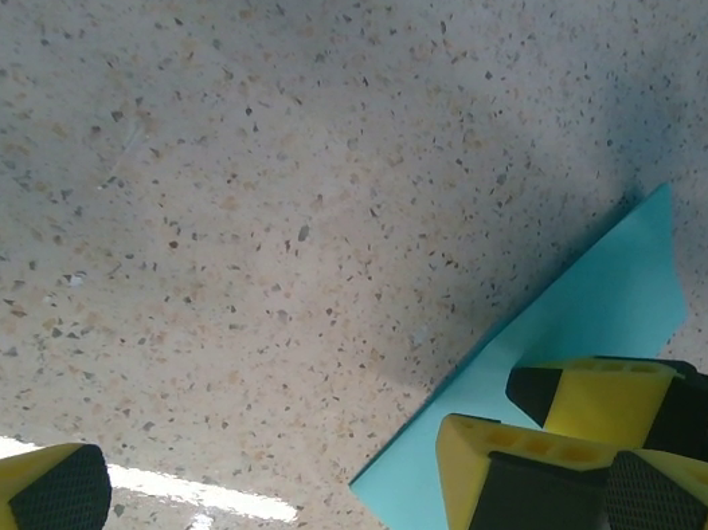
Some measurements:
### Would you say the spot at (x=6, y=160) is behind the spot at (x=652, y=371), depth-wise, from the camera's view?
No

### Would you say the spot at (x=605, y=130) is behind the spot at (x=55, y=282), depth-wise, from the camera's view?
Yes

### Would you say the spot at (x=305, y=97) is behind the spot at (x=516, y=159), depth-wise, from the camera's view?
No

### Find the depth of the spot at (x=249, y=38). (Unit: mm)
154

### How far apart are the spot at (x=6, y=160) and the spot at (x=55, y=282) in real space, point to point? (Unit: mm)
34

